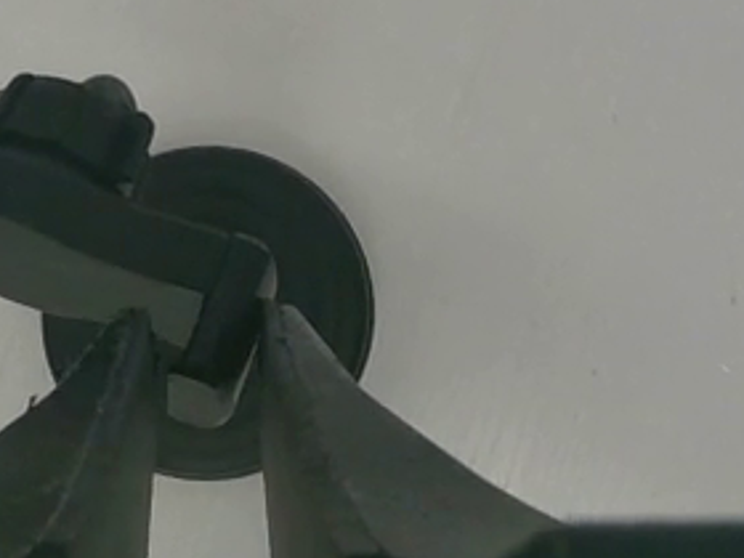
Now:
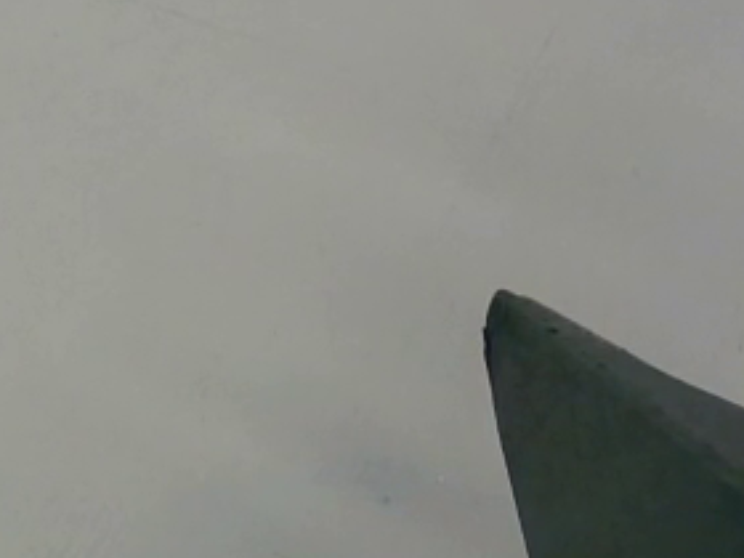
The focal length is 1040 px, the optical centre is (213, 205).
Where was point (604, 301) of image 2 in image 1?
[599, 265]
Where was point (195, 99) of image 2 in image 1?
[125, 70]
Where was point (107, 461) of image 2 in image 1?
hidden
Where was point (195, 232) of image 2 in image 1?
hidden
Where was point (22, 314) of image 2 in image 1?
out of view
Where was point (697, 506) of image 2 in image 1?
on the gripper
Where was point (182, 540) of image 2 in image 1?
out of view
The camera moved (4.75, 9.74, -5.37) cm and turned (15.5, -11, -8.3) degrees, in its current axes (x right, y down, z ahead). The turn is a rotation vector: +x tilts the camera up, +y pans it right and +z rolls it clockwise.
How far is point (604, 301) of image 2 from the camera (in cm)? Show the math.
Match in image 1: (599, 265)
Lens distortion: small
With the camera's turn undone = (599, 265) rotated by (-15.5, 11, 8.3) degrees = (845, 663)
Parallax in y = 663 - 301 = 362 px
Pixels from centre = 663 - 205 = 458 px
Depth = (focal length * move down - pixels from centre * move ahead) / parallax = (1040 * 9.74 - 458 * (-5.37)) / 362 = (10129.6 - (-2459.46)) / 362 = 12589.06 / 362 = 34.8 cm
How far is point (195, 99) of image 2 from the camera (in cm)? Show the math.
Match in image 1: (125, 70)
Lens distortion: small
With the camera's turn undone = (125, 70) rotated by (-15.5, 11, 8.3) degrees = (326, 356)
Parallax in y = 356 - 99 = 257 px
Pixels from centre = 356 - 205 = 151 px
Depth = (focal length * move down - pixels from centre * move ahead) / parallax = (1040 * 9.74 - 151 * (-5.37)) / 257 = (10129.6 - (-810.87)) / 257 = 10940.47 / 257 = 42.6 cm
